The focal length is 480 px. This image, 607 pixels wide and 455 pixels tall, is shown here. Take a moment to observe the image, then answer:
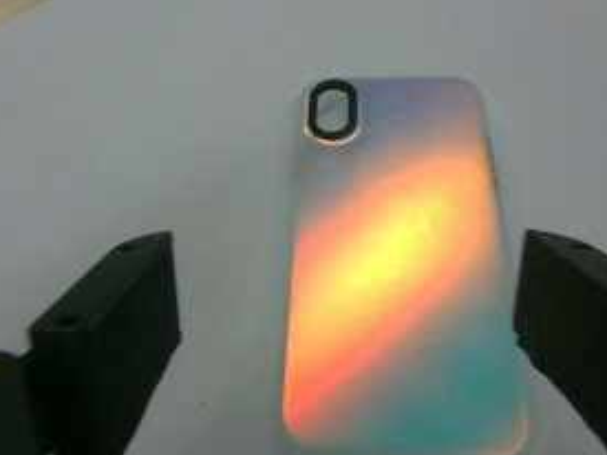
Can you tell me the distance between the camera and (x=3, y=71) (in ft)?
0.749

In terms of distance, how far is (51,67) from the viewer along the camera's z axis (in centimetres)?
22.8

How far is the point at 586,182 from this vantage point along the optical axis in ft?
0.593

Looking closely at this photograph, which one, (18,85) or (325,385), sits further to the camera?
(18,85)

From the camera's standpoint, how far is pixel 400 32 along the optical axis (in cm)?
22.9

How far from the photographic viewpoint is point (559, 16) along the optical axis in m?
0.228

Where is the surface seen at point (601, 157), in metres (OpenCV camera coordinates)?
(0.117, -0.027, 0.186)

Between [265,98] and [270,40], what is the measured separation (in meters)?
0.038

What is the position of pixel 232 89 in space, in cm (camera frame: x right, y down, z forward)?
(-3.2, -6.2, 21.5)

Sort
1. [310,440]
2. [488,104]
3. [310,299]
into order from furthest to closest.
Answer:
[488,104] → [310,299] → [310,440]

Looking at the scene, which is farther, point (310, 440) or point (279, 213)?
point (279, 213)

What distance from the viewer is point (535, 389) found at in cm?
14.5

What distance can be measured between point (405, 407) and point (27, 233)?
150 mm

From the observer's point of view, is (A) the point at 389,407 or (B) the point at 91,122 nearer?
(A) the point at 389,407

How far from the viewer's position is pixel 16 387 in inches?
2.34

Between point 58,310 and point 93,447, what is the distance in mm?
20

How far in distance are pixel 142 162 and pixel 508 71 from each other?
164 millimetres

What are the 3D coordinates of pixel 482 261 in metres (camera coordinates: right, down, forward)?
(0.063, 0.012, 0.167)

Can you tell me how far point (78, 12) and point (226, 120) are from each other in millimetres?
116

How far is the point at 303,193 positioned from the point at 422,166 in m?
0.048

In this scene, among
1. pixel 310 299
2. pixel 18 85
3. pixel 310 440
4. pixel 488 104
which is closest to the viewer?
pixel 310 440

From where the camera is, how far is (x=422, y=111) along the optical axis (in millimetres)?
202

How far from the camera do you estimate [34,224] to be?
18.3 cm
